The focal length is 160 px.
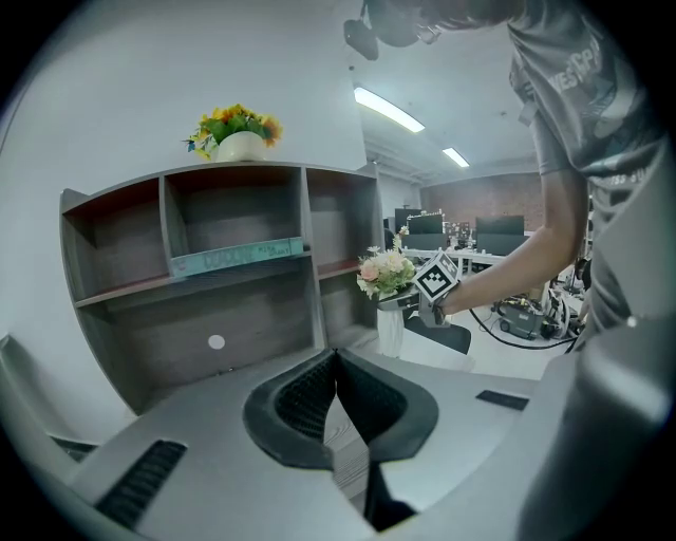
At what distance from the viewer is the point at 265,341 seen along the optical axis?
0.467 metres

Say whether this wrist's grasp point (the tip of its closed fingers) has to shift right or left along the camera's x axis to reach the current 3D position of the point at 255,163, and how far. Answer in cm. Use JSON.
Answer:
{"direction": "left", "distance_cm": 17.6}

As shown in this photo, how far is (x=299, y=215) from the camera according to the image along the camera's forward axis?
0.395 m

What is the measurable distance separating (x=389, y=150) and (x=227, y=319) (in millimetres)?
3584

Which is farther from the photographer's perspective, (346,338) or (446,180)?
(446,180)

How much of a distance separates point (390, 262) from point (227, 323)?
472 mm

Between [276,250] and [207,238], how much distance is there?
0.230 metres

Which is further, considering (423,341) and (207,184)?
(423,341)

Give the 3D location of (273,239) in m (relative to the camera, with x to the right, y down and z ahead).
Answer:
(-0.183, -0.093, 0.445)

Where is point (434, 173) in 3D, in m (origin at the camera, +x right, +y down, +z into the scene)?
(2.791, -2.744, 3.665)

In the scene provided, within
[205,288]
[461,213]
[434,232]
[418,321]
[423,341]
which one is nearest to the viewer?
[205,288]

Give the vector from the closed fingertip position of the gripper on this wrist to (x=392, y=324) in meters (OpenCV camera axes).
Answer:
(0.138, 0.085, 0.274)

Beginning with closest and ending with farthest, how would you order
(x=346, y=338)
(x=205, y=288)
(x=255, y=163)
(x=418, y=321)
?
1. (x=255, y=163)
2. (x=205, y=288)
3. (x=346, y=338)
4. (x=418, y=321)

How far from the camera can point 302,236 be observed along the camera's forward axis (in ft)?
1.315

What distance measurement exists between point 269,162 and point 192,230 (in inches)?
10.36

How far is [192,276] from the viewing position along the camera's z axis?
0.226 metres

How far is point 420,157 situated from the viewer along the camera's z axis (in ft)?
9.472

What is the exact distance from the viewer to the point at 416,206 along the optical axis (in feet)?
14.702

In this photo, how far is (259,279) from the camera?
0.436 m

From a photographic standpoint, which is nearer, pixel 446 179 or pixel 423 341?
pixel 423 341

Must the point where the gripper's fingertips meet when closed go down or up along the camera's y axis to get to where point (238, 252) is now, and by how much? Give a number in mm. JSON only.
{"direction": "up", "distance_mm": 88}

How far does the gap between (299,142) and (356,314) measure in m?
0.677

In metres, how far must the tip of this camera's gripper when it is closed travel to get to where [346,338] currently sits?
0.512

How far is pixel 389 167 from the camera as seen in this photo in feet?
11.174

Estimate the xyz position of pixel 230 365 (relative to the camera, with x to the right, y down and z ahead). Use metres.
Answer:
(-0.332, 0.299, 0.411)

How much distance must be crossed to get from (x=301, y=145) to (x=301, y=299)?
1.677 ft

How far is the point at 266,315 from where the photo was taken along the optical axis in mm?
461
